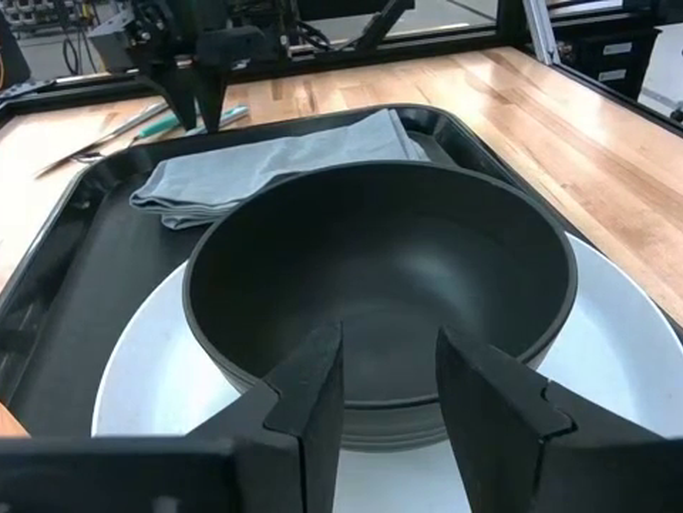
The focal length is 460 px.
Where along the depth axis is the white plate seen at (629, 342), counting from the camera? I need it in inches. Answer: It's 8.2 inches away.
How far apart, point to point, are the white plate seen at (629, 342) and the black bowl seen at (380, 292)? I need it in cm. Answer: Roughly 12.0 centimetres in a straight line.
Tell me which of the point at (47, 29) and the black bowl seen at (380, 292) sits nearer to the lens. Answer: Looks like the black bowl seen at (380, 292).
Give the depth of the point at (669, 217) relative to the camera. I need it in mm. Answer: 313 millimetres or so.
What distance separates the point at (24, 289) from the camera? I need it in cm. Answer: 30.0 centimetres, roughly.
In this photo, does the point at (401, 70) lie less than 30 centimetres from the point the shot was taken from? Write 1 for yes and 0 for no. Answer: 0
